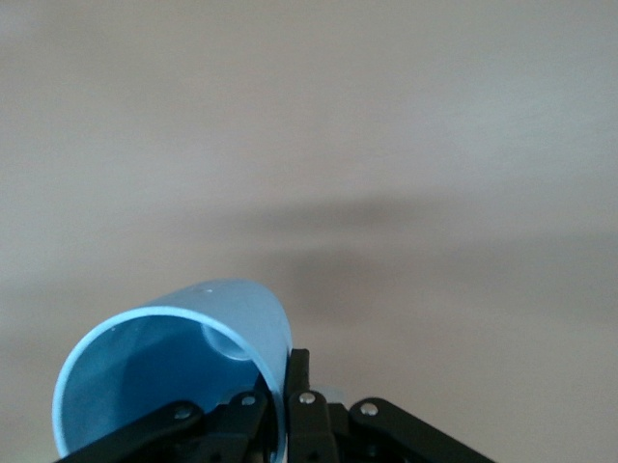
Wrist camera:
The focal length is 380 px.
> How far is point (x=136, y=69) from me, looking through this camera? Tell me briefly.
Close to 41.0 centimetres.
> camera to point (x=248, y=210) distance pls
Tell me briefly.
Somewhere near 39.6 centimetres.
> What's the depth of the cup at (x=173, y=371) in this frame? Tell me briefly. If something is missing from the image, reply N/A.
Looks like 18.0 centimetres.
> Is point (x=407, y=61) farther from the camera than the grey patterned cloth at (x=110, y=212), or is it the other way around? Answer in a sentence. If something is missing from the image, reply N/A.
N/A
